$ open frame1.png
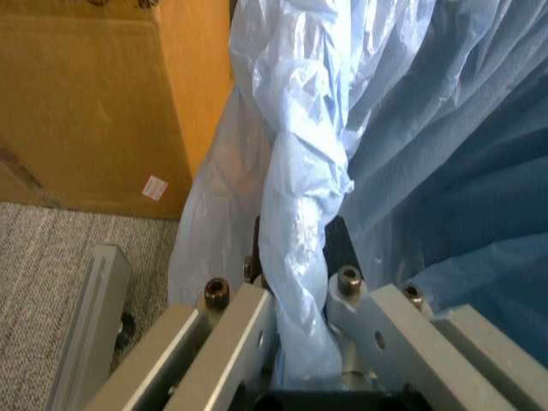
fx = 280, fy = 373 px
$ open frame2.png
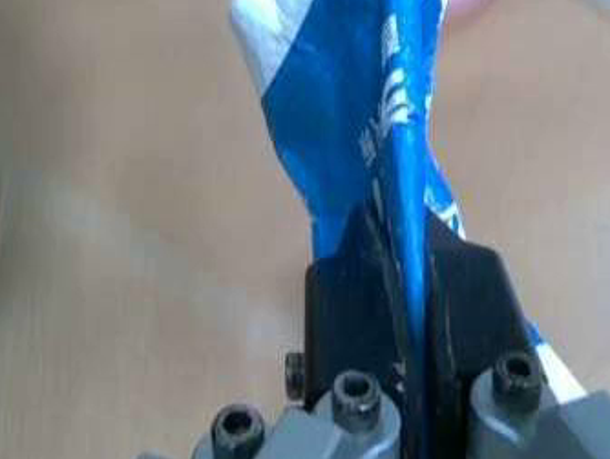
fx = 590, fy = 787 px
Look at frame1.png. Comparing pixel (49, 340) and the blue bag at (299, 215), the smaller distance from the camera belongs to the blue bag at (299, 215).
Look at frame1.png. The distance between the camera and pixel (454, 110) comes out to 7.4 inches.
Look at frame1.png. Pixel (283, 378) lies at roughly 3.6 inches from the camera.
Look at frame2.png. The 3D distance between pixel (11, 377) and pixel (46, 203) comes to 4.5 inches.
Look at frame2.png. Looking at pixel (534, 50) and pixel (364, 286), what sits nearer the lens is pixel (364, 286).
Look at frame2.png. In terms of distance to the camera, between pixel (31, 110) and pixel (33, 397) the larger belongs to pixel (31, 110).
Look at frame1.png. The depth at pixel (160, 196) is 18.4 inches.
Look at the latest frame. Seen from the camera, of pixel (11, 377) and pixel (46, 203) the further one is pixel (46, 203).
